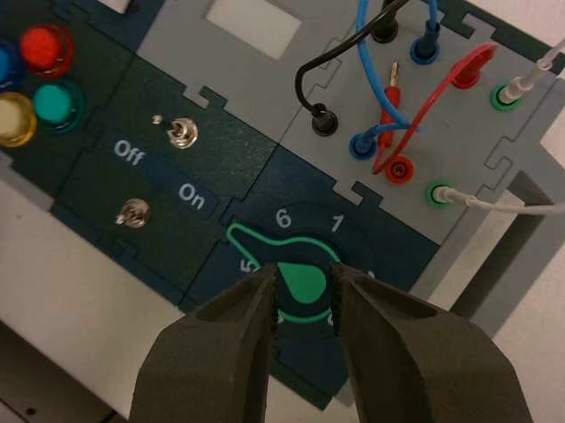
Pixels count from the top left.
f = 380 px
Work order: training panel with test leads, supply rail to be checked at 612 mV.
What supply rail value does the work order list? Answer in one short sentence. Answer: The work order lists a supply rail value of 612 mV.
What is the distance between the camera and the green-marked knob seen at x=302, y=280? No need to be exact. Answer: ~18 cm
From this vantage point, how far off is the spot at x=176, y=398? No need to be exact. Answer: ~7 cm
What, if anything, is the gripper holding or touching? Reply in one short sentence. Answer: The fingers are over the numbered dial, but it isn't clear whether they are touching it.
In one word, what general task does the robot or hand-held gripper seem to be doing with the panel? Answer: Manipulation
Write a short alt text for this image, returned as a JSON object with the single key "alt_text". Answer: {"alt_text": "Dark gripper fingers above a control panel with toggle switches, colored buttons, plugged-in wires and a numbered dial."}
Length of the straight line joining the green-marked knob seen at x=302, y=280 and the spot at x=138, y=41? No need to be exact. Answer: ~16 cm
